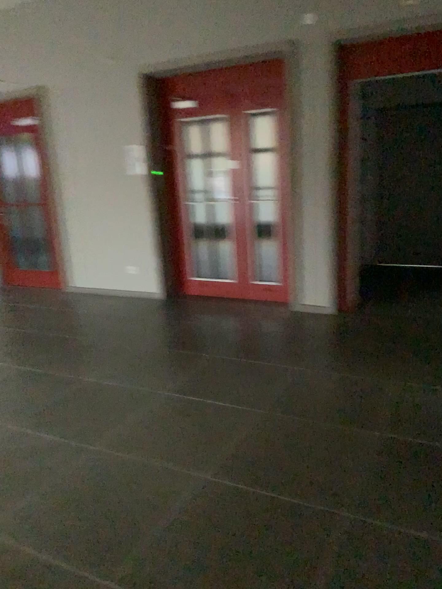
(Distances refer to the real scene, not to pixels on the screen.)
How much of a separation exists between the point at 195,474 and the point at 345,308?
2.82 m

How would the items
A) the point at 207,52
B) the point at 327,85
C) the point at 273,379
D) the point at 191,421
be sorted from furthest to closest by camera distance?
the point at 207,52 > the point at 327,85 > the point at 273,379 > the point at 191,421

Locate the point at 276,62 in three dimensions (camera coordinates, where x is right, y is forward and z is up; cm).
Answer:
(53, 460, 212)

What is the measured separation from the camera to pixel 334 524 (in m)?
1.97

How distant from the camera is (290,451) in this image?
2.49 metres

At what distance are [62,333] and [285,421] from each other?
2.52 m

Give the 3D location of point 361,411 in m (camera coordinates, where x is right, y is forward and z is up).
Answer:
(0.82, 2.83, -0.72)

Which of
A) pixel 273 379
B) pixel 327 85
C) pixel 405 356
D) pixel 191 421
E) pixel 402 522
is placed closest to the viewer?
pixel 402 522

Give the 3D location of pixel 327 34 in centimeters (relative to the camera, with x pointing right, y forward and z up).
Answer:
(90, 413, 214)

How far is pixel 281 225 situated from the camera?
4852 mm

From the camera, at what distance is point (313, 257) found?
4.72 meters

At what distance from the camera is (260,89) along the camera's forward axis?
4.77m

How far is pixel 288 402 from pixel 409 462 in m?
0.83

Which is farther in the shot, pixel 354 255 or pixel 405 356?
pixel 354 255

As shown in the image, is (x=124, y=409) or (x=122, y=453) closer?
(x=122, y=453)

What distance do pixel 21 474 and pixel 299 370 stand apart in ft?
6.20

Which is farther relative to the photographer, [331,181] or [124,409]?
[331,181]

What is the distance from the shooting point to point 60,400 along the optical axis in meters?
3.20

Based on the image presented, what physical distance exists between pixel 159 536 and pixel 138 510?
0.19 m

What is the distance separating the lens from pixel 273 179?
4871mm

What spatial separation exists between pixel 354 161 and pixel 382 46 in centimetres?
96

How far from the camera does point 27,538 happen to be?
199 cm

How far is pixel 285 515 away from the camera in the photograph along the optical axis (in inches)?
80.2
